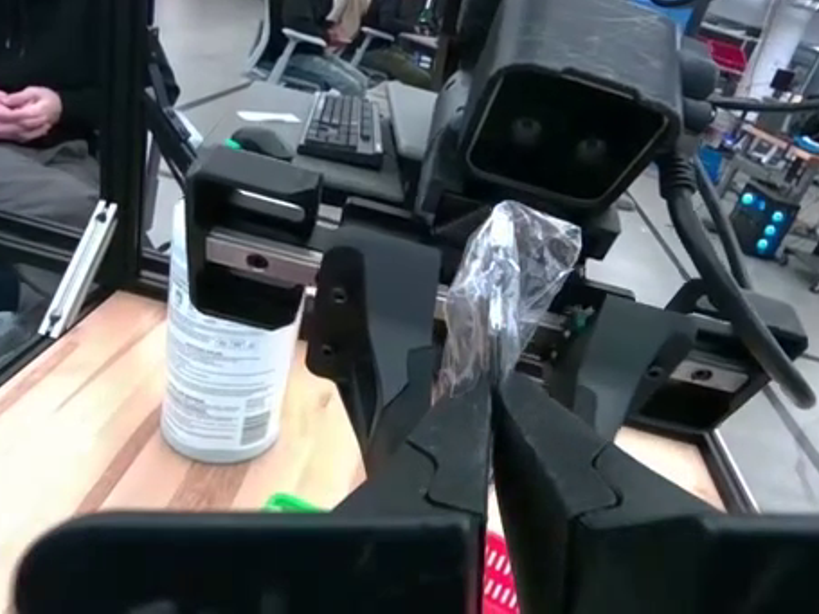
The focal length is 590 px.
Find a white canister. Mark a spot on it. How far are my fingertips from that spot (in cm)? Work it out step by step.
Where the fingertips would meet: pixel (491, 392), depth: about 10.9 cm
White canister: pixel (227, 359), depth: about 45.3 cm
Forward = object depth - fingertip depth = 45.3 - 10.9 = 34.4 cm
Right of the fingertips: about -17.1 cm
Down from the fingertips: about 3.3 cm
Total distance = sqrt(forward^2 + right^2 + down^2) = sqrt(34.4^2 + (-17.1)^2 + 3.3^2) = 38.6 cm
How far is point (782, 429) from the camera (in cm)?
264.9
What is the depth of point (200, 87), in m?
3.61
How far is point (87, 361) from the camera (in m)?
0.57
